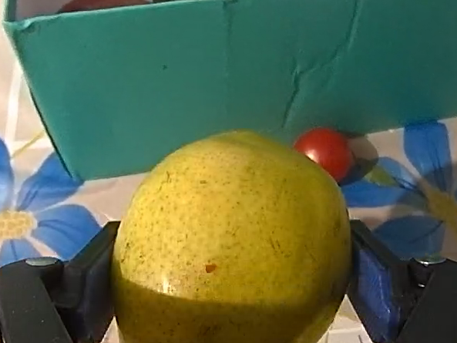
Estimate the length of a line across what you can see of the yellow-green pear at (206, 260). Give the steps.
True size ≈ 5.1 cm
Opposite edges: (112, 260), (351, 260)
Size in pixels = 351 − 112 = 239 px
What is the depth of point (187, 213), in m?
0.111
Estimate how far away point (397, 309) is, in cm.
9.7
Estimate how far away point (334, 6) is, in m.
0.204
